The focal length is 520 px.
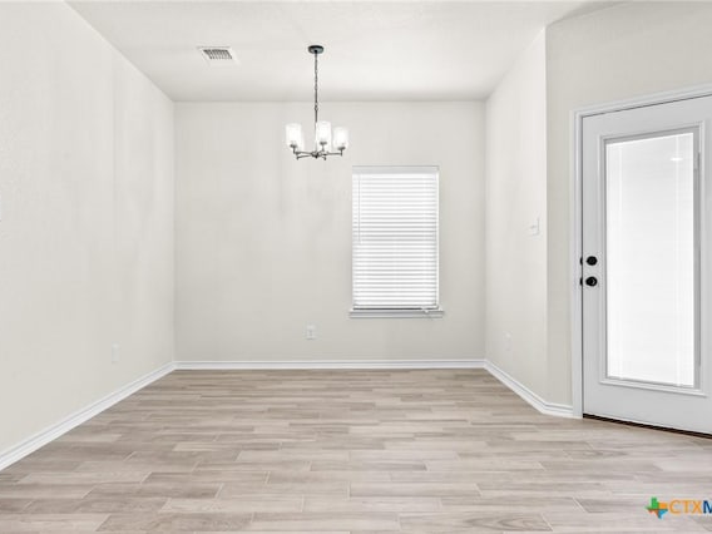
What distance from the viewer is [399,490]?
2.44m

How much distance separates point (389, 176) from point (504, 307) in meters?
1.81

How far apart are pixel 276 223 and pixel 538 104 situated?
2.80m

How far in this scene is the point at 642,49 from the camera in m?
3.41

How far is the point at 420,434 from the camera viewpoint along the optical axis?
129 inches

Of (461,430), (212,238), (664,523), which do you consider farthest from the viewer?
(212,238)

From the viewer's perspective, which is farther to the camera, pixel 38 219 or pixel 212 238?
pixel 212 238

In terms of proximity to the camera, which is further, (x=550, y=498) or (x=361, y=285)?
(x=361, y=285)

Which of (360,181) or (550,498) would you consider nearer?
(550,498)

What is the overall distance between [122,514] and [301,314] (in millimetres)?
3310

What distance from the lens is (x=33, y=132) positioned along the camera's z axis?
3.01m

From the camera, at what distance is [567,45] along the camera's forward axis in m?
3.71

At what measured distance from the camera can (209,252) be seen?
5.44 meters

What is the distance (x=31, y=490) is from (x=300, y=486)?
1276 millimetres

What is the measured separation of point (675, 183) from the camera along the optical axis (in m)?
3.28

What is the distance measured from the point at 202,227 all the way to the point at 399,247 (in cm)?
209

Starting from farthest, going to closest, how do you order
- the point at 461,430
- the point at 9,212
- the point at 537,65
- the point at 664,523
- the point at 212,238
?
the point at 212,238 > the point at 537,65 > the point at 461,430 > the point at 9,212 > the point at 664,523

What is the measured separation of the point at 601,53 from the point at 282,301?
3604mm

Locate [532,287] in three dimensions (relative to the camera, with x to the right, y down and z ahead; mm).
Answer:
(1395, 164, 4093)

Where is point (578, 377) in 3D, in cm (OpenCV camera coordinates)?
(156, 78, 363)

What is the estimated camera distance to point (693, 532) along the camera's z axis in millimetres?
2077

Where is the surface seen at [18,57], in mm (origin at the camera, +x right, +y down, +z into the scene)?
(-1890, -1174, 2867)

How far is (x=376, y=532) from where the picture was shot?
6.78 ft
